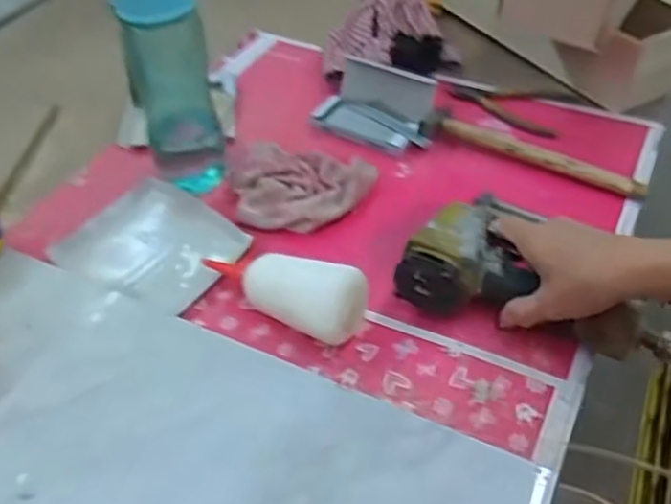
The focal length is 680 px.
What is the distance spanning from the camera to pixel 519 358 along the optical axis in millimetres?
551

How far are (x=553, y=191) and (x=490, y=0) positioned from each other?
38.2 centimetres

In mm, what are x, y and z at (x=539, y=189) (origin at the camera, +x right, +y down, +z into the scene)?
(219, -67, 726)

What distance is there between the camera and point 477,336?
1.861 feet

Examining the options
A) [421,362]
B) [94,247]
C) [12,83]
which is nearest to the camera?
[421,362]

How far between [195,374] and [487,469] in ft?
0.766

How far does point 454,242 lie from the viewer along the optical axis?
0.562m

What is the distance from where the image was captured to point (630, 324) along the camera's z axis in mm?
525

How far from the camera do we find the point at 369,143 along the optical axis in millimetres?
778

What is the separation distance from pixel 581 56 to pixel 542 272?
400 millimetres

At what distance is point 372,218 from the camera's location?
0.685 m

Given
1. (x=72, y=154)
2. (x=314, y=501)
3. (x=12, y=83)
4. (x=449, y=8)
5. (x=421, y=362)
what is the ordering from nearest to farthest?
(x=314, y=501) < (x=421, y=362) < (x=72, y=154) < (x=12, y=83) < (x=449, y=8)

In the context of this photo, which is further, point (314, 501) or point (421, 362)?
point (421, 362)

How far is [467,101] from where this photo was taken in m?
0.838

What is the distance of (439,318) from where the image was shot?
58.2 centimetres

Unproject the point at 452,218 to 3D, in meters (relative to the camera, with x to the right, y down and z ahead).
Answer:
(0.102, -0.029, 0.591)

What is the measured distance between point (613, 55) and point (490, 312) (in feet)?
1.282

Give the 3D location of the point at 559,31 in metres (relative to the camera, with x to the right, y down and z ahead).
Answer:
(0.254, -0.251, 0.769)

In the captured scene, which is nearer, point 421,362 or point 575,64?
point 421,362

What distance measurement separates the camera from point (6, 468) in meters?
0.476

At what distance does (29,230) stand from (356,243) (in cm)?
33.6

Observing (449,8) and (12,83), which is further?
(449,8)

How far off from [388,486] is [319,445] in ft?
0.187
